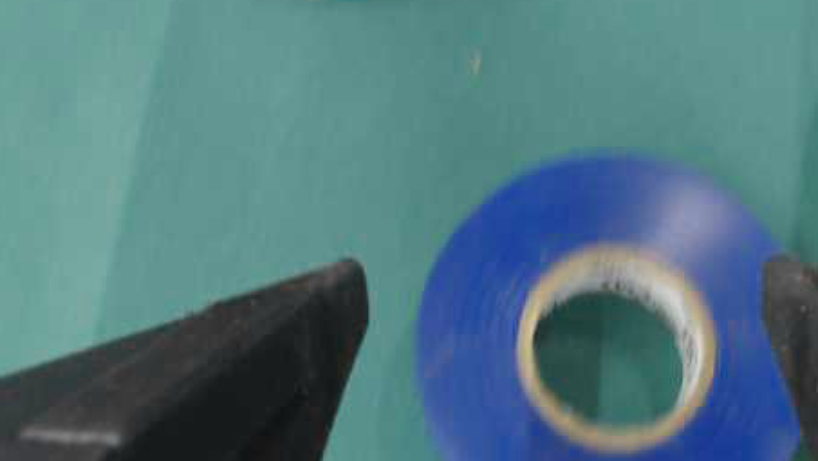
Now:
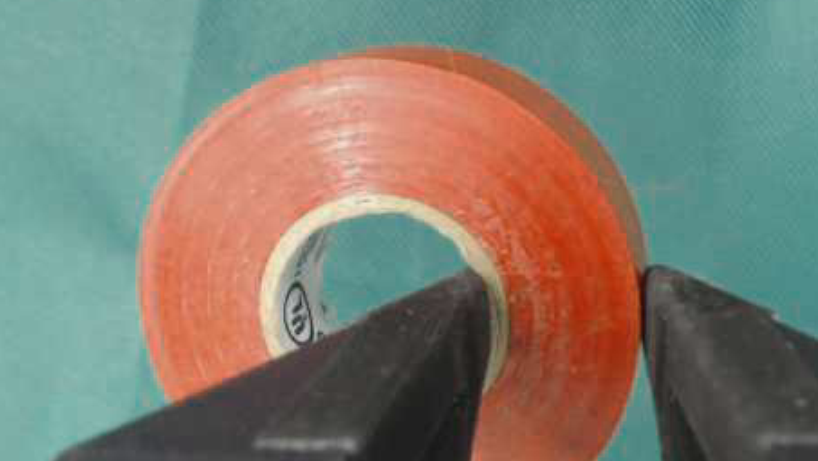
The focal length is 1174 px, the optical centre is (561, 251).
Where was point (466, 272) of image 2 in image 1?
on the gripper
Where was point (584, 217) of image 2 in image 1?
moved
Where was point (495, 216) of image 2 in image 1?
moved
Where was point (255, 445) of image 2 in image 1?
on the gripper
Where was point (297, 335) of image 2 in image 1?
moved
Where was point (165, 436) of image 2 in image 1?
on the gripper
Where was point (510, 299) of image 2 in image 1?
moved
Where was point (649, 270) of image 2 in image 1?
on the gripper
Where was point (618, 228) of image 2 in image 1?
moved
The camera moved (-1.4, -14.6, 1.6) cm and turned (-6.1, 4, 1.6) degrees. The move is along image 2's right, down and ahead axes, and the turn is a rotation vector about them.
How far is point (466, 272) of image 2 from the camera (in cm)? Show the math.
Same point in image 1: it moves with the camera, so can't triangulate
Depth ~ 14.3 cm
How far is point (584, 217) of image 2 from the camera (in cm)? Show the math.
Same point in image 1: it moved, so can't triangulate
Depth ~ 13.8 cm
